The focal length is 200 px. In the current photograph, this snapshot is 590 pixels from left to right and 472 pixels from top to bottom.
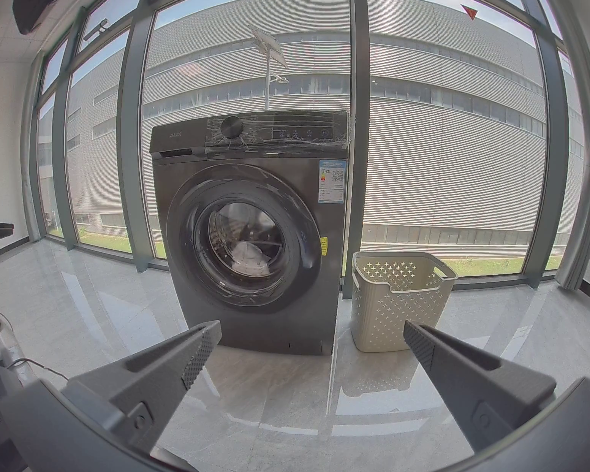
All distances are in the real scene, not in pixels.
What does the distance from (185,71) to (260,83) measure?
0.56 metres

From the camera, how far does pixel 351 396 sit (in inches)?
21.36

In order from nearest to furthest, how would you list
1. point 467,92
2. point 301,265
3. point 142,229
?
point 301,265
point 467,92
point 142,229

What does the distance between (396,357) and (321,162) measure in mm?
781

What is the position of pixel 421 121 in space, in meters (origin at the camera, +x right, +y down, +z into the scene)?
(0.662, -0.600, 0.816)

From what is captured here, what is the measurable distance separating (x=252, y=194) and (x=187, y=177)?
0.20m

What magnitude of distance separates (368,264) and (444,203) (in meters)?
0.62

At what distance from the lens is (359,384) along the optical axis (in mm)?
584

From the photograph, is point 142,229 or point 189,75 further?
point 142,229

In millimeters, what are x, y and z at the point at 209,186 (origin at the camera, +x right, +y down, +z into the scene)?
(-243, -139, 531)

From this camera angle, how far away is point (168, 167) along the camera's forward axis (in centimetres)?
52.3

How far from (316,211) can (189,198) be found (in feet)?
1.25

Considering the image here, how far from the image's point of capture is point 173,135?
19.21 inches

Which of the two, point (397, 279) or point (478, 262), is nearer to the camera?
point (397, 279)

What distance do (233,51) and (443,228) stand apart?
163.1 cm

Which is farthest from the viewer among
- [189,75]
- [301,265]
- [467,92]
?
[189,75]

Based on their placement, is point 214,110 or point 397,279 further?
point 214,110

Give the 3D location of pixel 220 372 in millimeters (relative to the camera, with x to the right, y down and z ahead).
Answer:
(-285, 513, 644)

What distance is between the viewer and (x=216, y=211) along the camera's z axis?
0.58 m

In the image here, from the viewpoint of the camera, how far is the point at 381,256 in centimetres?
81.8

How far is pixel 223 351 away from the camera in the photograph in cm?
73.9

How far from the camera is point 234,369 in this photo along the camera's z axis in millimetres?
661

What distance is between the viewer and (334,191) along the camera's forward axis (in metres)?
0.49
